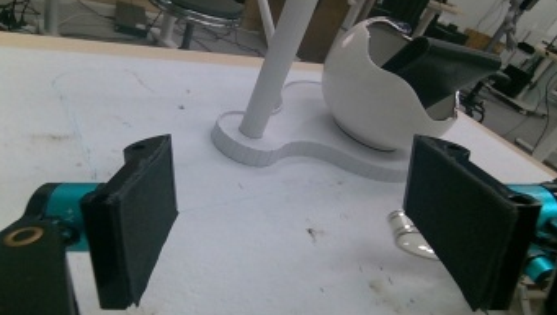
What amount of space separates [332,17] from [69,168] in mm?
2544

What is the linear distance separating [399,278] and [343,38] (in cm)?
21.5

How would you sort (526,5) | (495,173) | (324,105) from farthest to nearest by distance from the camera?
(526,5) > (495,173) > (324,105)

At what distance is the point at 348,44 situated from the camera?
0.32 metres

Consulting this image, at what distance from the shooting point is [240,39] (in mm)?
2575

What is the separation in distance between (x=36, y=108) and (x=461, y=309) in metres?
0.31

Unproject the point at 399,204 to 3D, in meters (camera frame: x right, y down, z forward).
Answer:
(0.104, 0.041, 0.311)

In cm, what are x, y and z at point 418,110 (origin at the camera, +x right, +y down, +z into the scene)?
(11.5, -3.9, 29.6)

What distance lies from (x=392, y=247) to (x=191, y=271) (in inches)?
5.92

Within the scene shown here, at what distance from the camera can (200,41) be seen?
2247 millimetres

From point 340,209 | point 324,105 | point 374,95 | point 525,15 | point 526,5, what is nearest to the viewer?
point 340,209

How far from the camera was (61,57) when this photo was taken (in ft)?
0.97

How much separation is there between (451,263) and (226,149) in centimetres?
20.6

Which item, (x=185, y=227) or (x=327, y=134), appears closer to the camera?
(x=185, y=227)

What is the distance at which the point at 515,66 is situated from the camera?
12.266ft

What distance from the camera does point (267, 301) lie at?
0.604ft

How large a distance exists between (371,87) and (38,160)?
0.25 metres

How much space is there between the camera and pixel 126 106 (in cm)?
27.4

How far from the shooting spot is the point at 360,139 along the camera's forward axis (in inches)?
13.55

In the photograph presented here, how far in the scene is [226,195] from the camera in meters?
0.24

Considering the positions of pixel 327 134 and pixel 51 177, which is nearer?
pixel 51 177

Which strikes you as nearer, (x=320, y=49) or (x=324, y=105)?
(x=324, y=105)

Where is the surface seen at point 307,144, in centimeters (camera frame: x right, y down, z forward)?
(2.5, -1.2, 31.4)
